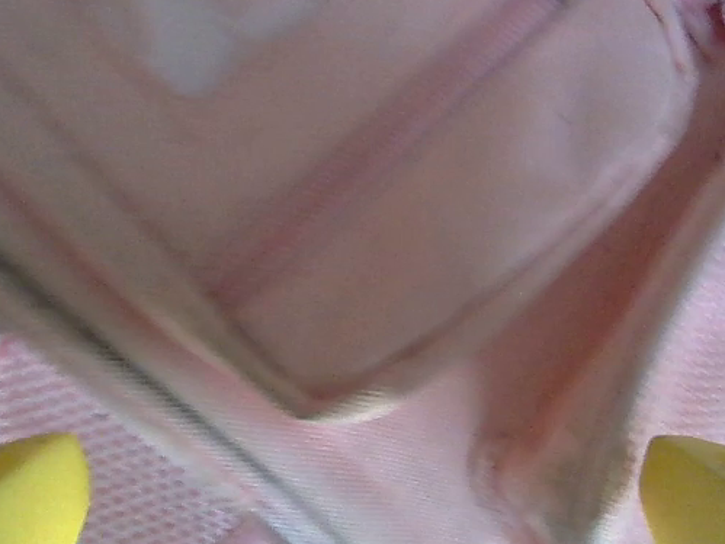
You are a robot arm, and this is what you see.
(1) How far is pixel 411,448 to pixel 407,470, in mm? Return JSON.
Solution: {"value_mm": 5}
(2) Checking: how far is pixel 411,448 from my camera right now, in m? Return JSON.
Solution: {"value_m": 0.125}
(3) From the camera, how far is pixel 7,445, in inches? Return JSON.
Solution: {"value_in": 3.1}
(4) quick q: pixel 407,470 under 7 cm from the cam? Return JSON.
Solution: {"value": false}
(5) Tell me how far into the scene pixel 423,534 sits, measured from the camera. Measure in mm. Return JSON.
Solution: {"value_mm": 129}
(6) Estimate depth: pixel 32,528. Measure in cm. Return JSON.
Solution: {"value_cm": 7.8}
